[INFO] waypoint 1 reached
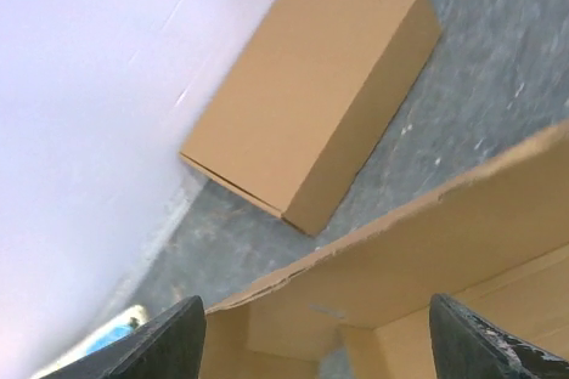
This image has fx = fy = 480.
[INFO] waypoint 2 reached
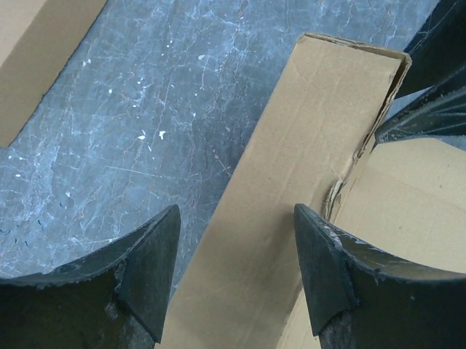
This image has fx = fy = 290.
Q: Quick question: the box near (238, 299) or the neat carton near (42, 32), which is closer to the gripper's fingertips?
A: the box
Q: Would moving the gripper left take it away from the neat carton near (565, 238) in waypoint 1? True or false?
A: true
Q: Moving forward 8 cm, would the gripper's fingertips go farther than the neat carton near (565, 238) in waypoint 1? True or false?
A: false
